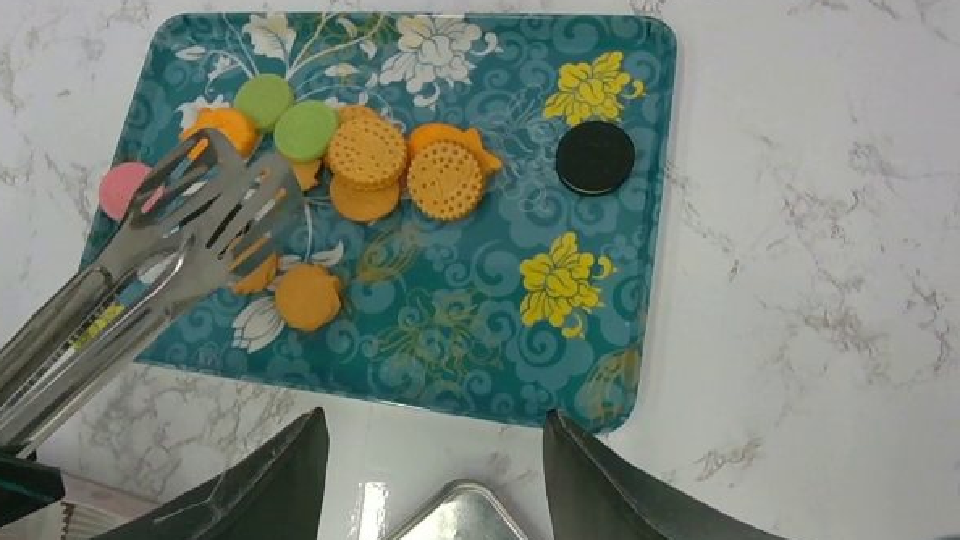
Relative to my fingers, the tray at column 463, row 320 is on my right.
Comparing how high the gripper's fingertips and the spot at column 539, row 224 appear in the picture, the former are lower.
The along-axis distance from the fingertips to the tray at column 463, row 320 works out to 6.9 in.
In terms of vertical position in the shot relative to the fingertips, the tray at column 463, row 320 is further up.
